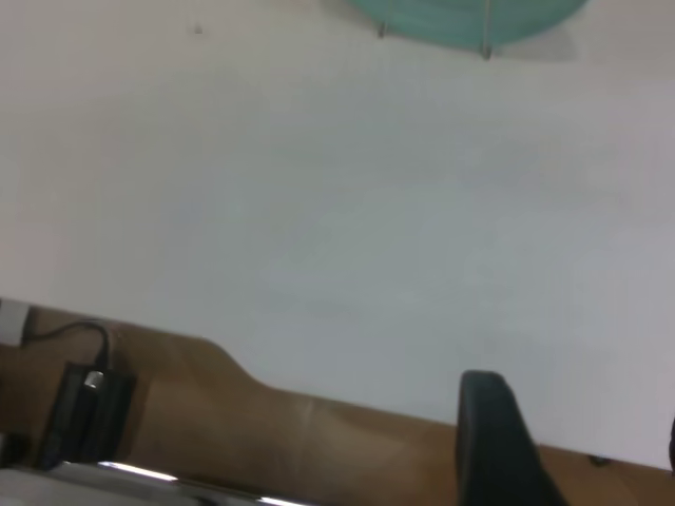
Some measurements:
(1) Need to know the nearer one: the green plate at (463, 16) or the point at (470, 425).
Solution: The point at (470, 425).
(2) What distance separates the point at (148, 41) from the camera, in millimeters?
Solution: 526 mm.
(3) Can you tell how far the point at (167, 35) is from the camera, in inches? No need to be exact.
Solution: 21 in.
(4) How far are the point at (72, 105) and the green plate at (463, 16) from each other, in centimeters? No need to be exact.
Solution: 32 cm.
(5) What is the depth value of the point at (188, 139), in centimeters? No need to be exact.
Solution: 50 cm.
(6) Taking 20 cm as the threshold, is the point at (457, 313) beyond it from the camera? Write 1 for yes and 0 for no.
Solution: 1
